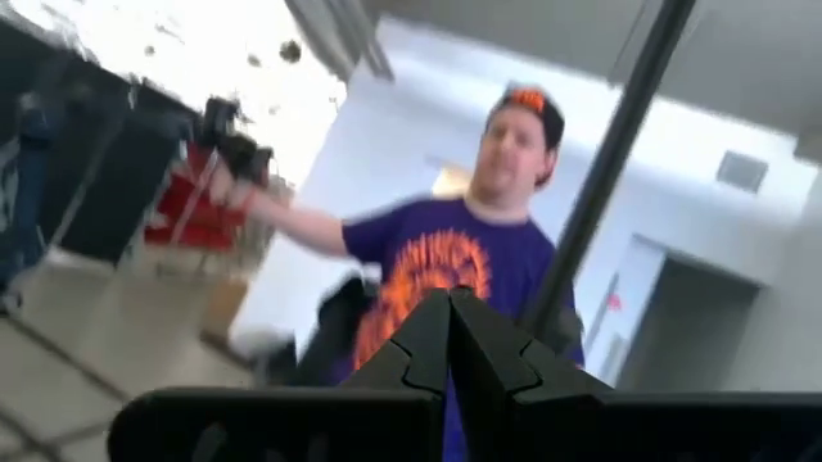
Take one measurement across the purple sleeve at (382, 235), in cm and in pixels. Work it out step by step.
Actual size ≈ 10.5 cm
Edge pixels: (376, 213), (387, 250)
Size in the image = √((387 - 376)² + (250 - 213)²) = 39 px
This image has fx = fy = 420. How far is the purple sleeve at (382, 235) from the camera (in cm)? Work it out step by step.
Distance from the camera = focal length × actual size / size in the image = 420 × 10.5 / 39 = 113.1 cm
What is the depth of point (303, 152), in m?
3.694
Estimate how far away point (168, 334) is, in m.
3.207
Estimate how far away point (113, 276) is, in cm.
393.1
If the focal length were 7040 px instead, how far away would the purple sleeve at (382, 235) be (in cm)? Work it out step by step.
Distance from the camera = focal length × actual size / size in the image = 7040 × 10.5 / 39 = 1895.4 cm
